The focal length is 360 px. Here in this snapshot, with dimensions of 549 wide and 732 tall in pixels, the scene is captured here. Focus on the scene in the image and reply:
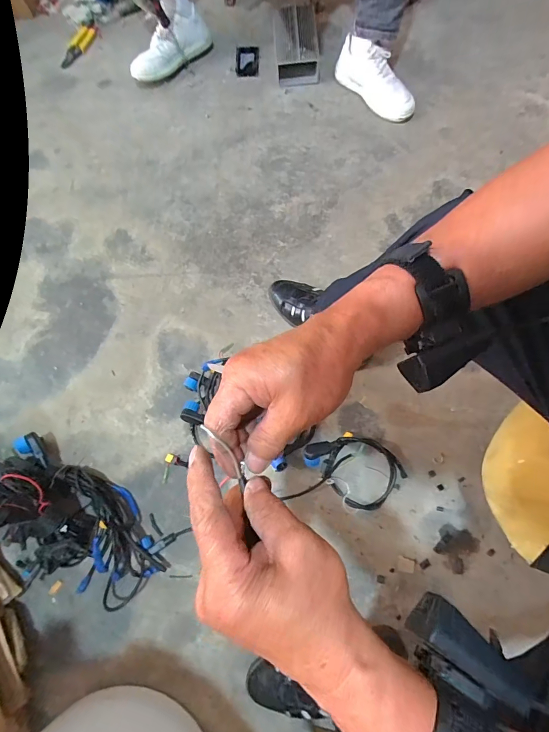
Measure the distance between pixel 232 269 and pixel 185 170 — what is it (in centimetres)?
31.9

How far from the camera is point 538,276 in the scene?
0.869 ft

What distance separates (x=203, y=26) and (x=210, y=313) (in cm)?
81.6

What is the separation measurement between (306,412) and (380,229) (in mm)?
746

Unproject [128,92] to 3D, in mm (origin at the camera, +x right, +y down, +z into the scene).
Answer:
(-403, -758, 999)

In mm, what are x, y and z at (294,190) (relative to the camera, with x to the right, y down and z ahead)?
(49, -433, 892)

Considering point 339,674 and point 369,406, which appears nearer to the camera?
point 339,674

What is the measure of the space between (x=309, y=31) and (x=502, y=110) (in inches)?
21.68

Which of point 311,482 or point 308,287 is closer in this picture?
point 311,482

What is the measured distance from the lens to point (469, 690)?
21.2cm

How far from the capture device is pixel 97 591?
2.189ft

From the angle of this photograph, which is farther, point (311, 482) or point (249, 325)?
point (249, 325)

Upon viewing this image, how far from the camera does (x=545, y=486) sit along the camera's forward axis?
0.466 metres

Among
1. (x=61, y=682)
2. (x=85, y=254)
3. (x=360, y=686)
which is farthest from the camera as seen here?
(x=85, y=254)

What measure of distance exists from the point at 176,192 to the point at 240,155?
18.6 centimetres

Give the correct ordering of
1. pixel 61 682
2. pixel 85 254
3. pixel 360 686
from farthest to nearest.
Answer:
pixel 85 254
pixel 61 682
pixel 360 686

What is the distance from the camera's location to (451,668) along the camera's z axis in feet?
0.717

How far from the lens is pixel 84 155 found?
3.081 feet

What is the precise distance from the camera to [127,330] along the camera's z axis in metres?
0.808

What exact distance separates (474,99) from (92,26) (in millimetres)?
1104

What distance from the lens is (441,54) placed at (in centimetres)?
96.6

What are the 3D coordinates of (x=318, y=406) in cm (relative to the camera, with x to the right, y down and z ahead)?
(2.9, 2.7, 23.8)

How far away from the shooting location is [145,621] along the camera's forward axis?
2.150ft
